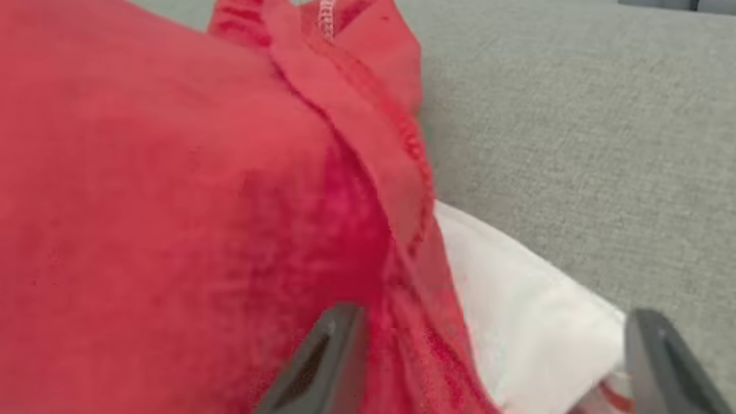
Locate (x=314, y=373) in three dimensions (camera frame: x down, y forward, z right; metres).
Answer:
(0.023, 0.094, -0.007)

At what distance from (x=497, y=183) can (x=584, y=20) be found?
0.441 feet

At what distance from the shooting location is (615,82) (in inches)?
9.48

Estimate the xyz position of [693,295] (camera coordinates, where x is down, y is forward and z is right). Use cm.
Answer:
(2.1, 15.3, 8.1)

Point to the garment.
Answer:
(11, 203)

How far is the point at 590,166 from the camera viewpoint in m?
0.20

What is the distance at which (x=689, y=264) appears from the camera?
0.530ft

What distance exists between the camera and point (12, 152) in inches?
3.93

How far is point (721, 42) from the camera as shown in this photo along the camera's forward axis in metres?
0.26

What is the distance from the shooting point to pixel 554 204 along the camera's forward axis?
192mm

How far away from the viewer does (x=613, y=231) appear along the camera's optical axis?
0.581 ft

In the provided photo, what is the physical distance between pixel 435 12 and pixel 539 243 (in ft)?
0.59

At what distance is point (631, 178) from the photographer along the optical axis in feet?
0.64
